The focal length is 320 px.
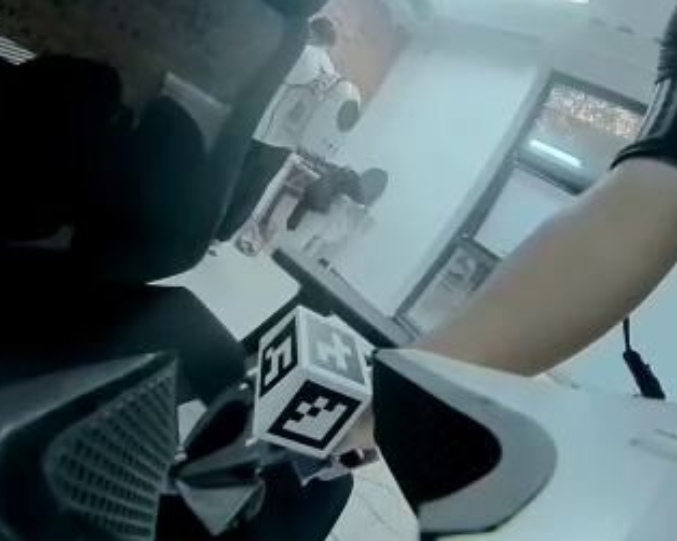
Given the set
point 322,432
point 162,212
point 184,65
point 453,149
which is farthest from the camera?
point 453,149

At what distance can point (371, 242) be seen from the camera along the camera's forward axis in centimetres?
281.1

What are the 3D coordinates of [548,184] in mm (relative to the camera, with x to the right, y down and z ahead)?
(1714, -619, 2412)

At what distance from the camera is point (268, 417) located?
0.700 feet

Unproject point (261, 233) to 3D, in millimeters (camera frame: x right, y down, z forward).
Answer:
(-627, -294, 2622)

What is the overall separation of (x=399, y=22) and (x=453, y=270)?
242.4 centimetres

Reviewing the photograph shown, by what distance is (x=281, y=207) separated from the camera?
105.92 inches

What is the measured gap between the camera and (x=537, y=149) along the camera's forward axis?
242.6 cm

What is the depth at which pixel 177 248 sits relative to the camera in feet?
1.627

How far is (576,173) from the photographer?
2.275 metres

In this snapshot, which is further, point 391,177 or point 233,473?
point 391,177

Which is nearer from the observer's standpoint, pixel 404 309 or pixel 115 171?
pixel 115 171

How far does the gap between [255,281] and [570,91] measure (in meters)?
2.953

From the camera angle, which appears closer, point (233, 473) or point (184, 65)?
point (233, 473)

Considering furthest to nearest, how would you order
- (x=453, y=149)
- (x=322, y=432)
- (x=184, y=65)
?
(x=453, y=149), (x=184, y=65), (x=322, y=432)

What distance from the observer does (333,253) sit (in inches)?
111.76

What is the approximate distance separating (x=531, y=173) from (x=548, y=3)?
1.346m

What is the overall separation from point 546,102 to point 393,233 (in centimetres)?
175.5

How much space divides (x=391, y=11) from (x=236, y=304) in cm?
298.2

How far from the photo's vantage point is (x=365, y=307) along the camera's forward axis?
0.504 m

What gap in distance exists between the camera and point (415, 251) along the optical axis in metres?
2.640

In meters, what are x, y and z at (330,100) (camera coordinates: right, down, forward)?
(-0.018, -0.879, 1.541)

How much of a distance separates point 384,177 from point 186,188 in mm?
2453
